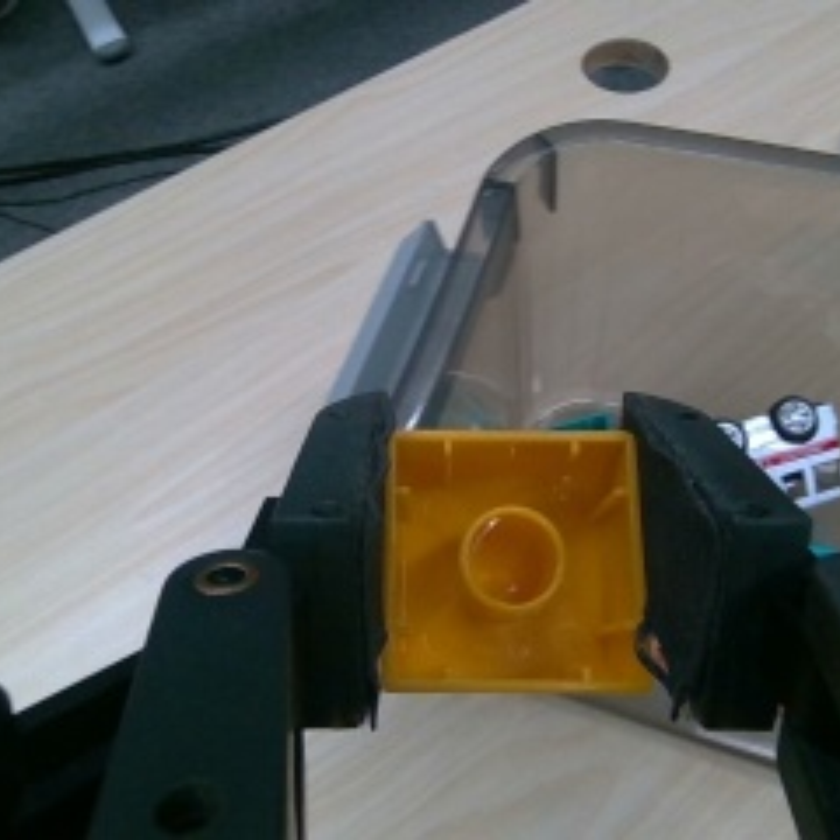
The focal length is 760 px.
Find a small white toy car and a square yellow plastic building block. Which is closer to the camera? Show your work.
Small white toy car: pixel (789, 439), depth ≈ 26.5 cm
Square yellow plastic building block: pixel (516, 589), depth ≈ 9.6 cm
Comparison: 9.6 < 26.5
Closer: square yellow plastic building block
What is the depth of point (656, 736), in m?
0.263
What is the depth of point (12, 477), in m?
0.330
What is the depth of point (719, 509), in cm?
7.6
